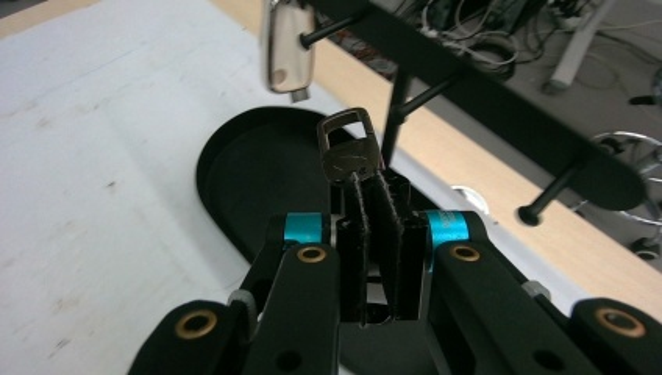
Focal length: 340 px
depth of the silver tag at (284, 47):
23.1 centimetres
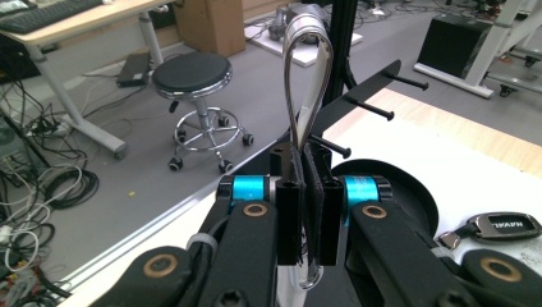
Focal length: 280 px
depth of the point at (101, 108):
166.5 centimetres
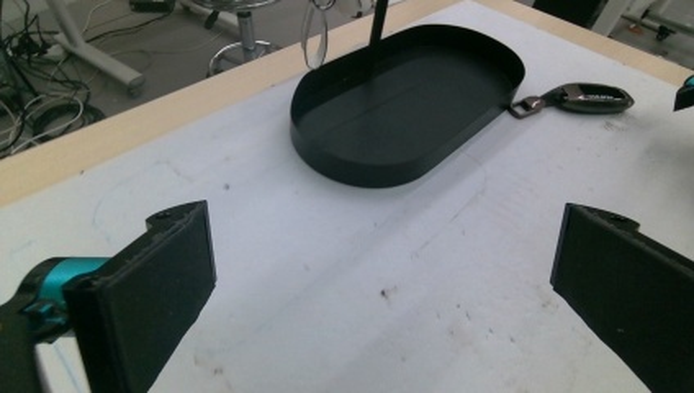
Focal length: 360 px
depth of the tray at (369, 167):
28.4 centimetres
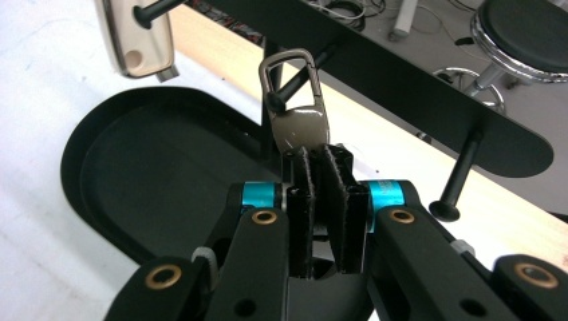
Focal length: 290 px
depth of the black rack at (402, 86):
11.6 centimetres
